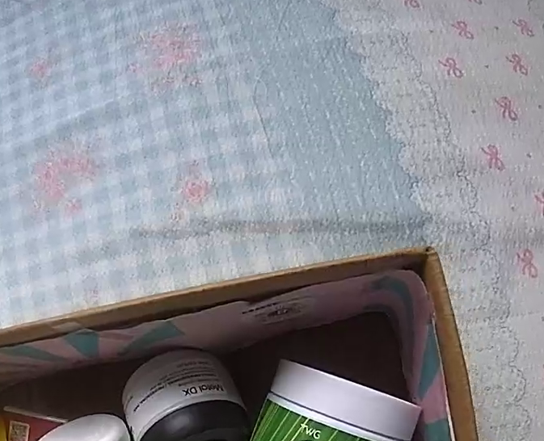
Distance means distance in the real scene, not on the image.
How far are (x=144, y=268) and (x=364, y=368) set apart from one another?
131 millimetres

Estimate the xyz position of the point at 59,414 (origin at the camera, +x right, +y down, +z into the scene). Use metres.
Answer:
(-0.119, 0.107, 0.245)

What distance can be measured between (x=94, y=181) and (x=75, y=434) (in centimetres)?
15.6

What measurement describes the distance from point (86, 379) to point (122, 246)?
78 mm

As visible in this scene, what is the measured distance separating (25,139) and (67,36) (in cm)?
8.8

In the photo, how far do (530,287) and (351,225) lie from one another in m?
0.10

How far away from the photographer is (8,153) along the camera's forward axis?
1.008 ft

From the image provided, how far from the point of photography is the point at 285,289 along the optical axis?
0.553ft

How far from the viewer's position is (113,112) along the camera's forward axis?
303 mm

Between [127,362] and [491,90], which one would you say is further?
[491,90]

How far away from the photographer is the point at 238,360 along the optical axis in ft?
0.80

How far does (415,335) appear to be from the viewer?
0.20 meters

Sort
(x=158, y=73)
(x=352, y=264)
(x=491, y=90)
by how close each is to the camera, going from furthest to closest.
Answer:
(x=158, y=73) > (x=491, y=90) > (x=352, y=264)

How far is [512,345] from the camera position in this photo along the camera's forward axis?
9.26 inches

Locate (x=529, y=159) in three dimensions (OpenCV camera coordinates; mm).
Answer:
(150, -44, 261)

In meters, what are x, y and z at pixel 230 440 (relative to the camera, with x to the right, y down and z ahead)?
(-0.016, 0.094, 0.198)

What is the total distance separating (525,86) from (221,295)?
23.7cm

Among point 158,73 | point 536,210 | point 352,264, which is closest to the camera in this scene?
point 352,264

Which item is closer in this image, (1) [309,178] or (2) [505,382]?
(2) [505,382]

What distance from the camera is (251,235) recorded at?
267 millimetres

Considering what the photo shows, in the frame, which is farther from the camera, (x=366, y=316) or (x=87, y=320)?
(x=366, y=316)

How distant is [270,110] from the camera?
288mm

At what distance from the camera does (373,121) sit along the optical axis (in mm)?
277
